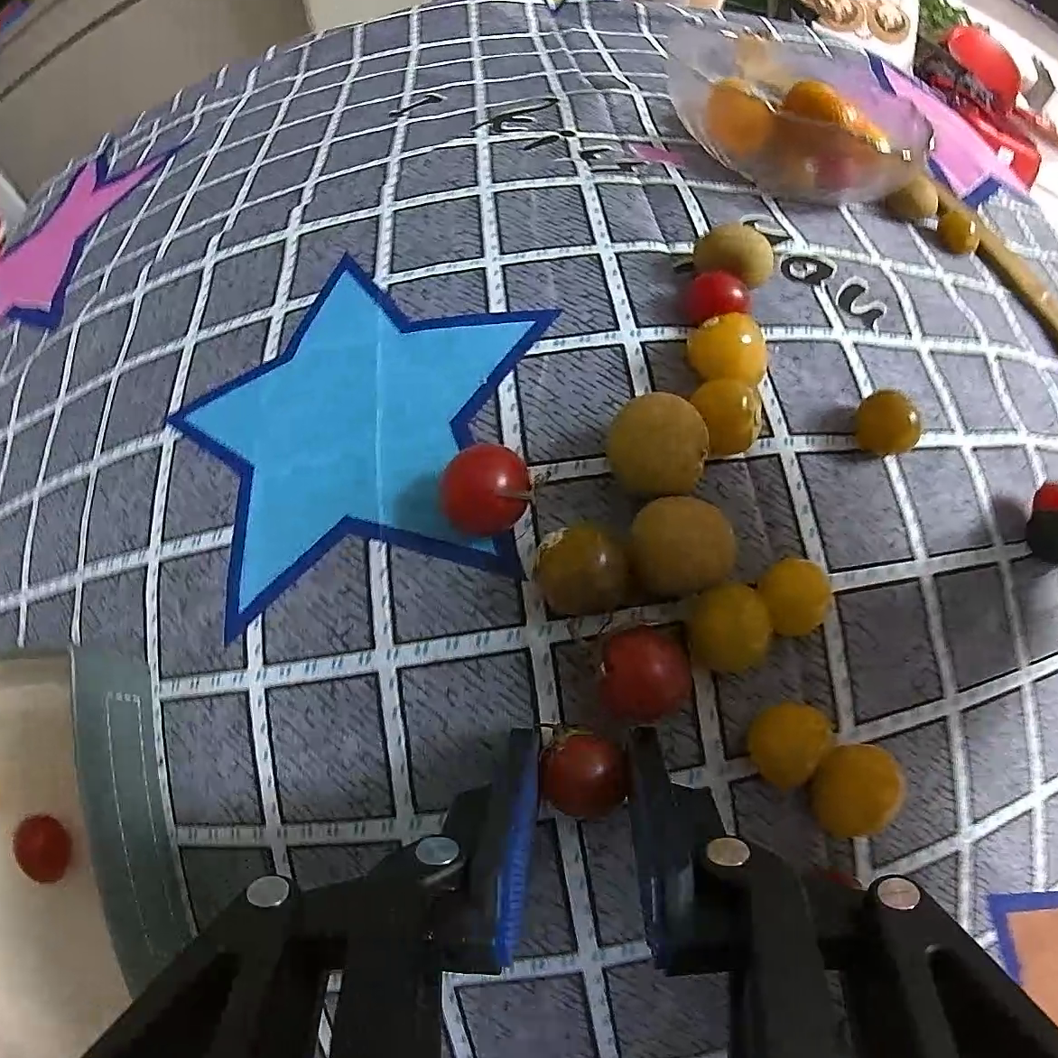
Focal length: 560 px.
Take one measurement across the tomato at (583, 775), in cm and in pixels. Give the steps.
Actual size ≈ 2.0 cm
Edges: (583, 728), (583, 819)
Size in the image = 819 − 728 = 91 px
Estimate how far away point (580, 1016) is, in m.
0.12
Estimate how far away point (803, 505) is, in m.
0.15
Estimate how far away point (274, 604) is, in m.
0.13
